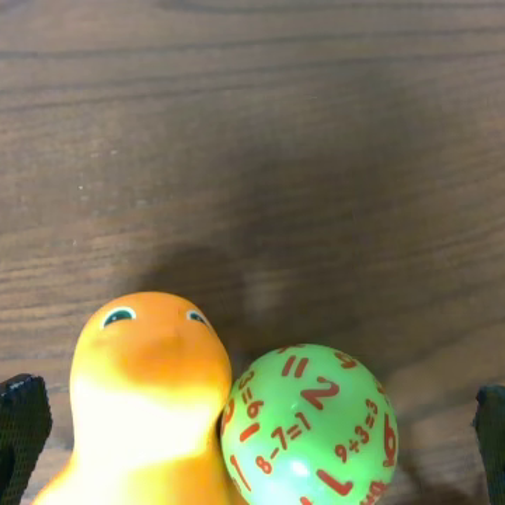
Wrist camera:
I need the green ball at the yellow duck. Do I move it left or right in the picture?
left
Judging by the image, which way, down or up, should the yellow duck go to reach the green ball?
down
